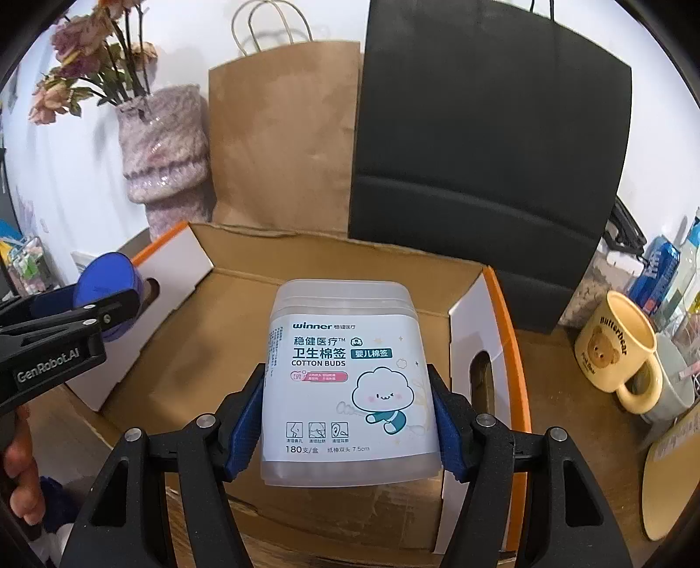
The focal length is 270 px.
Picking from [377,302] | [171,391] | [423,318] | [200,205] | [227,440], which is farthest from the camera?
[200,205]

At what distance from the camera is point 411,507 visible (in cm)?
12.8

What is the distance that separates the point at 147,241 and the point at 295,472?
473 mm

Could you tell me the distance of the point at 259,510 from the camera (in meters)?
0.122

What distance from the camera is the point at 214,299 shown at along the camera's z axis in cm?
26.4

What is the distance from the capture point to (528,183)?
0.172m

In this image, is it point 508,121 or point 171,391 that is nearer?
point 508,121

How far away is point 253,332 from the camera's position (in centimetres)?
23.7

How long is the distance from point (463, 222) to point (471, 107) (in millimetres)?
101

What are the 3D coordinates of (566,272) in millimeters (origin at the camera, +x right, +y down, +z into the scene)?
(221, -24, 203)

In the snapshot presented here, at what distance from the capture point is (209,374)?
0.646ft

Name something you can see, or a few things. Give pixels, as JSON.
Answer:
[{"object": "yellow bear mug", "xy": [617, 349]}]

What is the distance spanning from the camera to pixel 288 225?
11.44 inches

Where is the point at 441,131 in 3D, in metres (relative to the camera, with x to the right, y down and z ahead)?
(0.075, -0.129, 0.172)

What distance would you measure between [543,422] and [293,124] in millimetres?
368

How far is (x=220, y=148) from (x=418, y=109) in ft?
0.800

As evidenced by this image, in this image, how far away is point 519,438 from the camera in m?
0.064

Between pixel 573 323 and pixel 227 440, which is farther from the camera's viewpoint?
pixel 573 323
